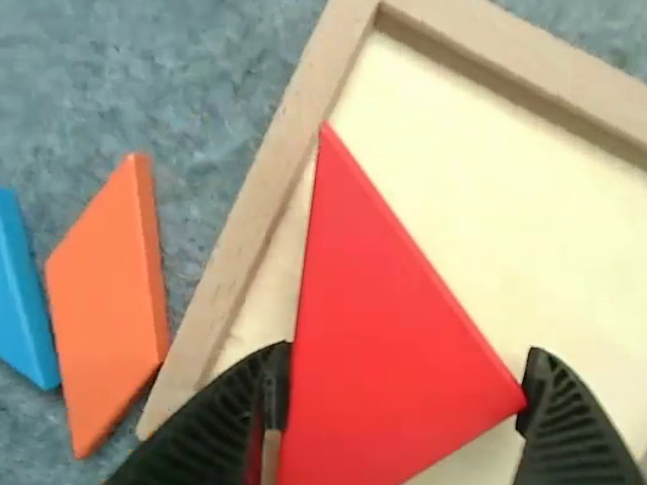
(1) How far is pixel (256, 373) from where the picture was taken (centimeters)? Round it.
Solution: 11
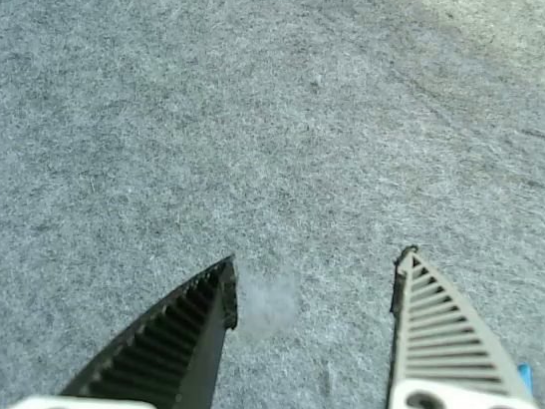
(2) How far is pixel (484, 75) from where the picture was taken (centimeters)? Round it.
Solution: 23
